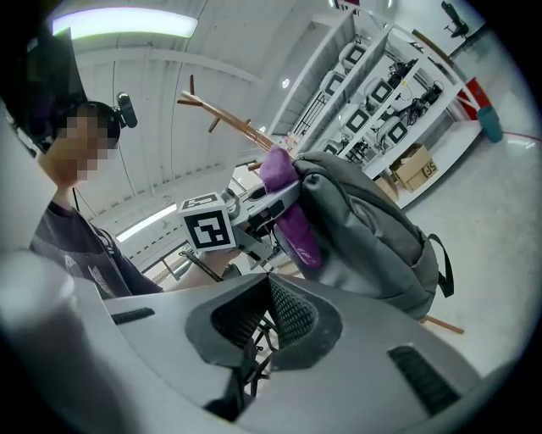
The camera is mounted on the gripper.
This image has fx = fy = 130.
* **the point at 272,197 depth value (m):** 0.19
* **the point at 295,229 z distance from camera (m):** 0.21
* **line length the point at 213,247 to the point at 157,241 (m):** 4.16
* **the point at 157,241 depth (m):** 2.88
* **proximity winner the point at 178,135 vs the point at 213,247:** point at 213,247
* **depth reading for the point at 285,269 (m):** 2.92
